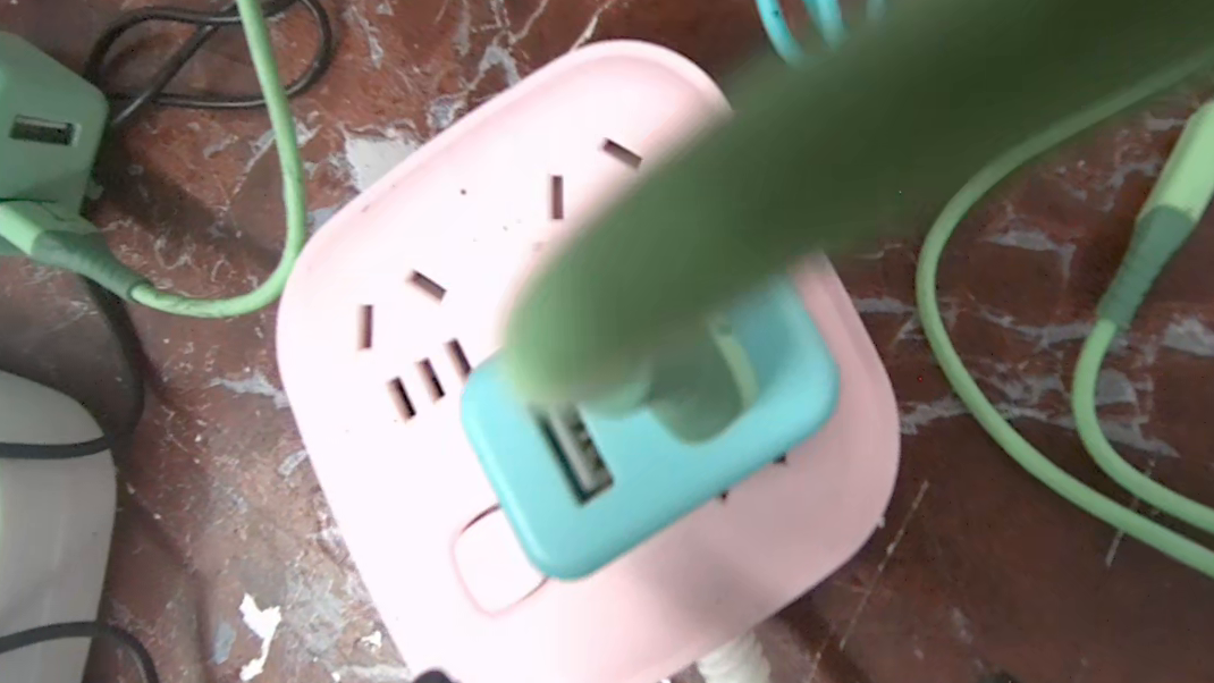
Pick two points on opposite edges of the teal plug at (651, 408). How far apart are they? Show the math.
Physical size ~ 4.0 cm
Edge pixels: (493, 488), (816, 327)
Apparent size = sqrt((816 - 493)**2 + (488 - 327)**2) = 361 px
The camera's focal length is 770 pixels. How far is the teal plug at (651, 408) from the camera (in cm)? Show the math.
Depth = focal length * physical size / apparent size = 770 * 4.0 / 361 = 8.5 cm
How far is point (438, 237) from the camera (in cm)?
14.0
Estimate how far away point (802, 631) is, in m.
0.153
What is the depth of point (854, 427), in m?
0.126
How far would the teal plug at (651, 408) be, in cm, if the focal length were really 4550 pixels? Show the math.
Depth = focal length * physical size / apparent size = 4550 * 4.0 / 361 = 50.4 cm
